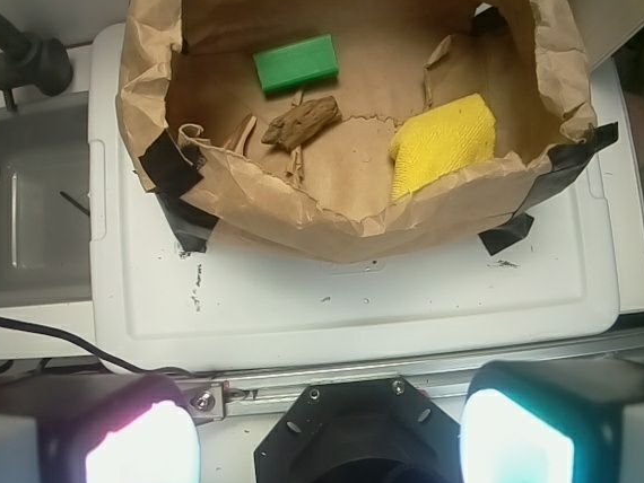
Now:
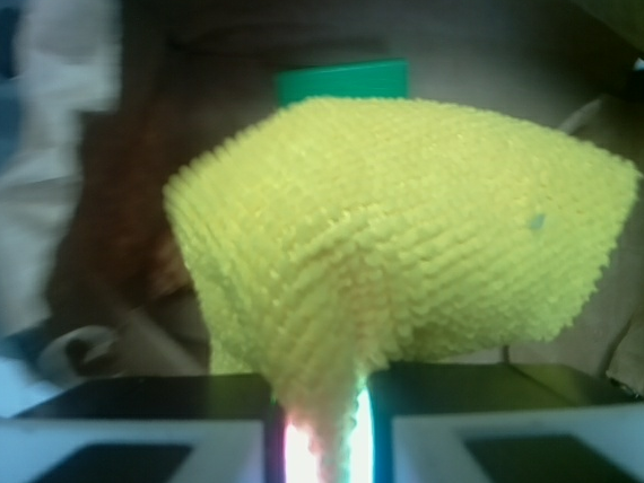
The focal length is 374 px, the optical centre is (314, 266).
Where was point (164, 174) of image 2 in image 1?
hidden
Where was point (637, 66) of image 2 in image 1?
[476, 12]
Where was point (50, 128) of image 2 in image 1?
[157, 55]
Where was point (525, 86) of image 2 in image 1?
[408, 41]
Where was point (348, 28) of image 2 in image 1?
[292, 24]
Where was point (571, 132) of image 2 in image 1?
[438, 58]
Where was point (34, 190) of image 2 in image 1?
[153, 82]
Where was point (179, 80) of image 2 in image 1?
[188, 72]
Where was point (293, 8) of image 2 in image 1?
[256, 16]
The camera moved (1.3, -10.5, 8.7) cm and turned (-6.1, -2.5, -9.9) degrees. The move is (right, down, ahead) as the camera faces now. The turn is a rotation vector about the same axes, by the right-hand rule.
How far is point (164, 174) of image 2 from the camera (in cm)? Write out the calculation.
Match in image 1: hidden, so can't triangulate
Estimated depth ≈ 19.6 cm
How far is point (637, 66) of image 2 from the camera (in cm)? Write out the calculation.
Match in image 1: (476, 12)
Lens distortion: too large to triangulate
Estimated depth ≈ 16.6 cm
